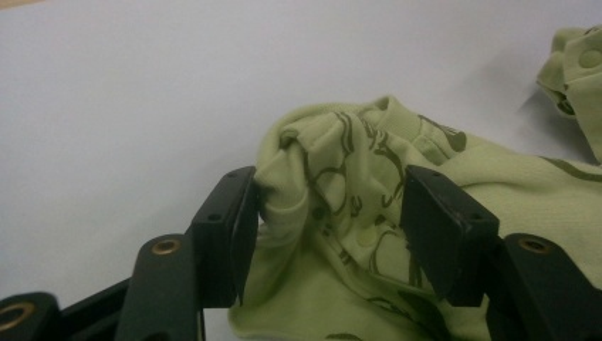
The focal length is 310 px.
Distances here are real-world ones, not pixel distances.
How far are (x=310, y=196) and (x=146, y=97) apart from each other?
0.139 meters

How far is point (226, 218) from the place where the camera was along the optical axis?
0.071 metres

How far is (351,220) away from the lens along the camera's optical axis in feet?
0.408

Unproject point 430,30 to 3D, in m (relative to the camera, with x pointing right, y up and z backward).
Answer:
(0.111, 0.119, -0.262)

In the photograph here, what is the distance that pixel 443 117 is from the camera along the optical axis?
0.669 ft

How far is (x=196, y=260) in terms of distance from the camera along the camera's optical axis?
0.065 m

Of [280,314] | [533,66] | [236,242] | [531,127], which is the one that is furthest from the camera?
[533,66]

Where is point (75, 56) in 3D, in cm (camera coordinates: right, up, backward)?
(-15.8, 8.0, -21.3)

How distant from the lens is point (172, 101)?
0.195 metres

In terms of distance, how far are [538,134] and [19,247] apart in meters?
0.296

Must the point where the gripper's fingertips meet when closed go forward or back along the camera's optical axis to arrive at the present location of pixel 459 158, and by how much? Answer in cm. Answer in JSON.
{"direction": "forward", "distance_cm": 1.9}

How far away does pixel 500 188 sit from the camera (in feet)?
0.395

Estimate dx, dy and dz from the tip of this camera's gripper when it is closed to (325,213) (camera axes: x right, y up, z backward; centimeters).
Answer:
(0.0, -1.0, -1.2)

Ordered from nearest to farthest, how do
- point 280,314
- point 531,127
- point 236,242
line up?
1. point 236,242
2. point 280,314
3. point 531,127

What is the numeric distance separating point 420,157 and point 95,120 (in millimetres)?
182

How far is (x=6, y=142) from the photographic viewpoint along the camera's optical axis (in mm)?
169

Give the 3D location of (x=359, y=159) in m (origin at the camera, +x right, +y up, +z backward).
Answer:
(0.022, 0.004, -0.117)

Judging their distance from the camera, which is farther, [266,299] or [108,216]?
[108,216]

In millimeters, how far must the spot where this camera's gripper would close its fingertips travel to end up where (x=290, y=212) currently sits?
20

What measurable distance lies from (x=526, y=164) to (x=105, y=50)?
10.34 inches

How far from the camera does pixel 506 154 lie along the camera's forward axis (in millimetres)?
132

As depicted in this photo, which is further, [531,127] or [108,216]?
[531,127]

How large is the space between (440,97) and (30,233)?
24.8 centimetres

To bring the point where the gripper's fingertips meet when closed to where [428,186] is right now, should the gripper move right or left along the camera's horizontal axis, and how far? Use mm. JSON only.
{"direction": "right", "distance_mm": 26}

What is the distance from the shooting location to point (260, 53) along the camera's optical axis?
22.8 cm

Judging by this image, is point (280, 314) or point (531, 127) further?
point (531, 127)

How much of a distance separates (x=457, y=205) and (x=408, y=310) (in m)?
0.053
